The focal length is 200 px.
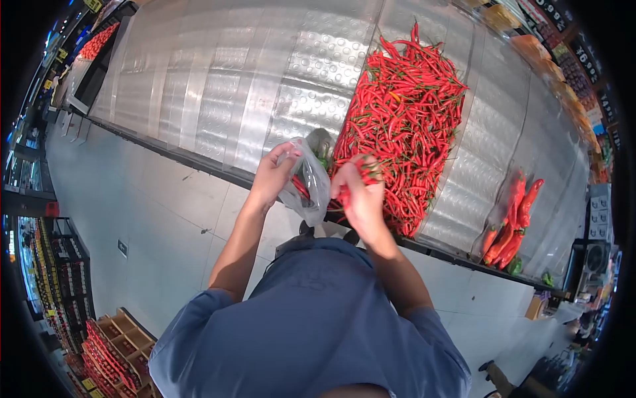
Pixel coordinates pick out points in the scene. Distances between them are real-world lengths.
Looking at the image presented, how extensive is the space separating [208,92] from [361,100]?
555mm

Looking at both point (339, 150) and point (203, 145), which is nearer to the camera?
point (339, 150)

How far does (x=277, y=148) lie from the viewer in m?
0.41

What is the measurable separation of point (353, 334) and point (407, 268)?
220mm

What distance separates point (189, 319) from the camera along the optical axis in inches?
7.43

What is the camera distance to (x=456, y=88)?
0.42 metres

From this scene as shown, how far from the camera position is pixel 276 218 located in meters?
1.67

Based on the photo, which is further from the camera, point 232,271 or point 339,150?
point 339,150

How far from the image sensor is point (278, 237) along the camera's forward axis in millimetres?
1578

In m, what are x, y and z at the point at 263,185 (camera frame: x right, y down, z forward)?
(-0.104, -0.024, 0.384)

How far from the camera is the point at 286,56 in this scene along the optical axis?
0.51 metres

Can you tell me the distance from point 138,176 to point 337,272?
2.28 m

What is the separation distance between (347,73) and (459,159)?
44.6cm

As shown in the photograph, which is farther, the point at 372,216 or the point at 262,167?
the point at 262,167

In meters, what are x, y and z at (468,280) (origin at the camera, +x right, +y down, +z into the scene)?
(1.520, 0.821, 1.497)

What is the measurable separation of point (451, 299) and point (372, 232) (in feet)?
6.96

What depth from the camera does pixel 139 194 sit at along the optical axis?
1560mm

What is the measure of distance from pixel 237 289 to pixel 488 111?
85.6 centimetres

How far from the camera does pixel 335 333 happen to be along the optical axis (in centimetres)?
20.9

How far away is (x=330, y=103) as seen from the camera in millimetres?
561

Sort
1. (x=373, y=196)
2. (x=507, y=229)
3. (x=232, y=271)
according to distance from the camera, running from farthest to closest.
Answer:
(x=507, y=229)
(x=232, y=271)
(x=373, y=196)

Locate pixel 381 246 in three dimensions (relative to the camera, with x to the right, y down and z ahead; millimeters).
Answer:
(122, 91, 365)

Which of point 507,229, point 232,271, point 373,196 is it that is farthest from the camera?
point 507,229
